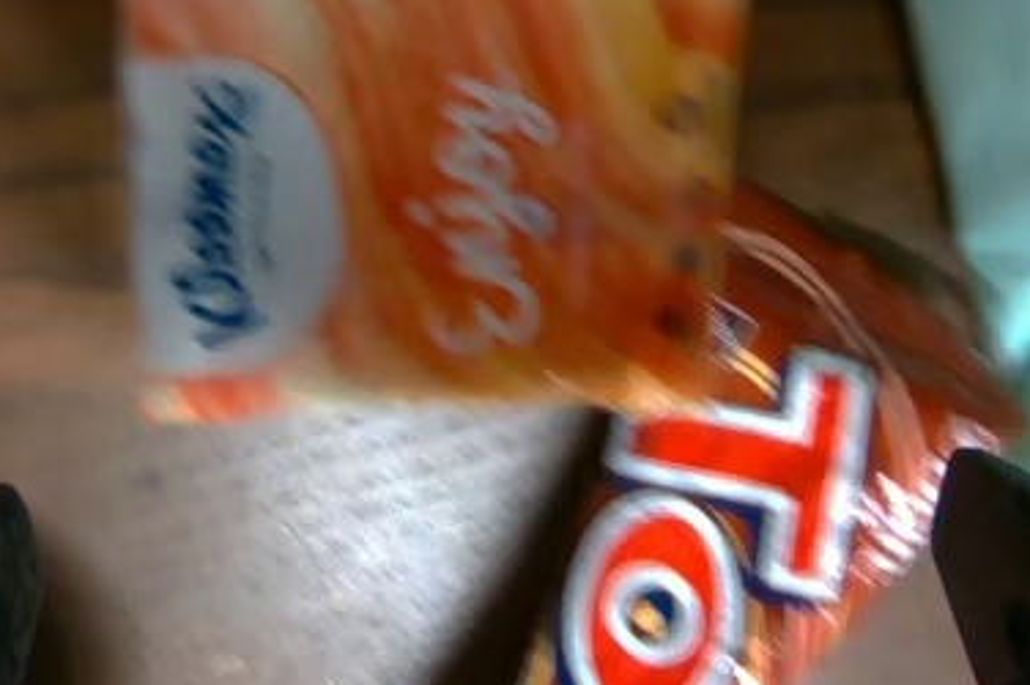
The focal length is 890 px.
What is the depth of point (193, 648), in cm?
14.8
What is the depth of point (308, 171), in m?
0.10
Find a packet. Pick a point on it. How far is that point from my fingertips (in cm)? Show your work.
Where the fingertips would meet: pixel (464, 550), depth ~ 9.5 cm
Packet: pixel (762, 511), depth ~ 11.8 cm
Ahead = object depth - fingertip depth = 11.8 - 9.5 = 2.3 cm
Right of the fingertips ~ 4.0 cm
Down from the fingertips ~ 0.3 cm
Straight-line distance = sqrt(ahead**2 + right**2 + down**2) = sqrt(2.3**2 + 4.0**2 + 0.3**2) = 4.6 cm
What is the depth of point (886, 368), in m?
0.12
